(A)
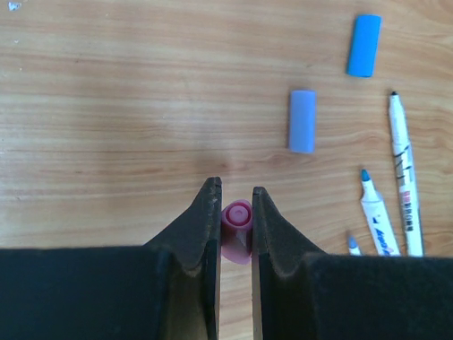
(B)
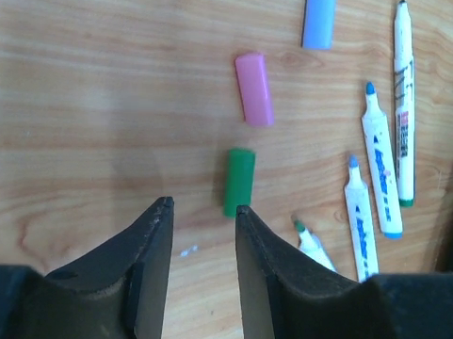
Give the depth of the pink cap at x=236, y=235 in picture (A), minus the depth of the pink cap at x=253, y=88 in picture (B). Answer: -3.5 centimetres
